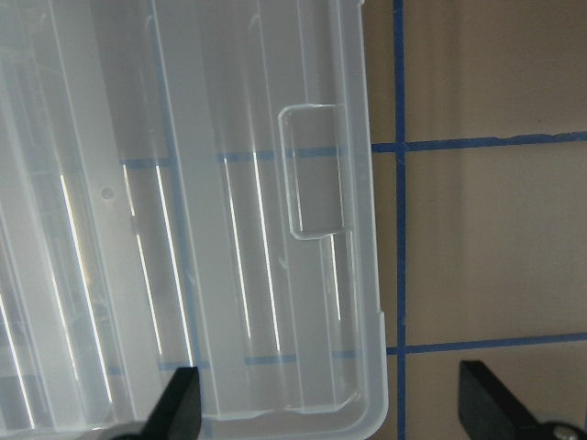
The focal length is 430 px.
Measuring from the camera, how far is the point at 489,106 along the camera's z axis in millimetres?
446

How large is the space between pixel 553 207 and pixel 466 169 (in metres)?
0.111

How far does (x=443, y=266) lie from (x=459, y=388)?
1.169 ft

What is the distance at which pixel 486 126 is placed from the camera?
0.451 m

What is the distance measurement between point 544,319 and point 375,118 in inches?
12.37

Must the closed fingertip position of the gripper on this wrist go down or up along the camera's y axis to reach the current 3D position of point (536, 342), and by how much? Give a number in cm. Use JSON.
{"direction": "down", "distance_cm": 8.8}

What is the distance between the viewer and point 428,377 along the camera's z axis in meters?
0.518

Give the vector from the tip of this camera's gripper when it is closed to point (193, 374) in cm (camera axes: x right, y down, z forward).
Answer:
(-4.5, -0.8, -2.3)

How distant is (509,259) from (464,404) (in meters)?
0.393

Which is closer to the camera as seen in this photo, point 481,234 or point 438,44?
point 438,44

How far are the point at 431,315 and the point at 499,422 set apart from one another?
400 millimetres

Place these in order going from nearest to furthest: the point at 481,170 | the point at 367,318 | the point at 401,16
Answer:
the point at 367,318
the point at 401,16
the point at 481,170

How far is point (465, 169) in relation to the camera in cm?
46.0

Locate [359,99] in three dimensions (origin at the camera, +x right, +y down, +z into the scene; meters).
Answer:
(0.039, -0.073, 0.254)

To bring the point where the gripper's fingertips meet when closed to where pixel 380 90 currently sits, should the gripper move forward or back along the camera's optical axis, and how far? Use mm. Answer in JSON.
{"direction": "forward", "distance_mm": 279}

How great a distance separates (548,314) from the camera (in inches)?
19.81

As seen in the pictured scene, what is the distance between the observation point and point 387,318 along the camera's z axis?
0.498 meters

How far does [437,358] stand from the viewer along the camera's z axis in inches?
20.18

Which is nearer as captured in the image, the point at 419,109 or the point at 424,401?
the point at 419,109

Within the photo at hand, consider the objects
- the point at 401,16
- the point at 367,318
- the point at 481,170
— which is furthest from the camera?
the point at 481,170

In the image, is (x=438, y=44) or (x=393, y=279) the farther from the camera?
(x=393, y=279)

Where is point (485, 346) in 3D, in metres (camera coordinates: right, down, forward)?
(0.229, 0.151, 0.511)

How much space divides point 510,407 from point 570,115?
0.441 m

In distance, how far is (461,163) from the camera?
18.07 inches

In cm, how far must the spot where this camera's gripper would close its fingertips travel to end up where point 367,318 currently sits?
12.7

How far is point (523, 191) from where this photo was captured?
468 mm

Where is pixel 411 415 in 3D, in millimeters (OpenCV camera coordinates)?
(146, 243, 531)
